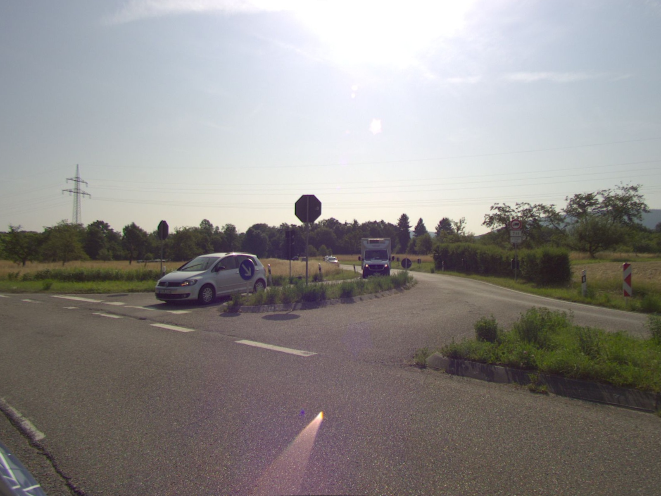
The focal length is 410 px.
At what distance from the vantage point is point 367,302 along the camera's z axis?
13361 mm

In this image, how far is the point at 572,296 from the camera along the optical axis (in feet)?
50.2

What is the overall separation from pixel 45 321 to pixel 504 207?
182 ft

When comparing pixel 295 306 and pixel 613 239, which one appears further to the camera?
pixel 613 239

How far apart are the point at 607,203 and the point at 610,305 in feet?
198

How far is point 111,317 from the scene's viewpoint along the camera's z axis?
1007 cm

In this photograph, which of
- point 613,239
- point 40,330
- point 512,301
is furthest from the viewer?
point 613,239

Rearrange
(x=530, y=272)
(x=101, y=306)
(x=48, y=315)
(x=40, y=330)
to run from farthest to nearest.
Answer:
(x=530, y=272), (x=101, y=306), (x=48, y=315), (x=40, y=330)

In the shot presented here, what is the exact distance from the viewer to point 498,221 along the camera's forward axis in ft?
183

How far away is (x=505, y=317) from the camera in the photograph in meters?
9.70

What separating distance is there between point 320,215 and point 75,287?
1244 centimetres

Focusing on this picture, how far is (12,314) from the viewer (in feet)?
35.3

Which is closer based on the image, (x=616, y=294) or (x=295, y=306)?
(x=295, y=306)

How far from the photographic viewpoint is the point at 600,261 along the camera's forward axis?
4087cm

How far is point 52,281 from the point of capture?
2091 centimetres

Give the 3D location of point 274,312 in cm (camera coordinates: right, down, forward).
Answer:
(-148, 166, 1087)

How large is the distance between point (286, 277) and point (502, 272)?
14362 mm

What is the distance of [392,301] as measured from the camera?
44.0 ft

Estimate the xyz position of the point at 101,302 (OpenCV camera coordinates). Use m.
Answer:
(-7.66, 1.78, 13.67)

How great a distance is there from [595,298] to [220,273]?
1284 centimetres

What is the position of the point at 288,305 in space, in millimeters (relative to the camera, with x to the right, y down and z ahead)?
(-1166, 1541, 11374)

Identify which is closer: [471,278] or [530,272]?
[530,272]

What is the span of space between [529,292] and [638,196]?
2238 inches
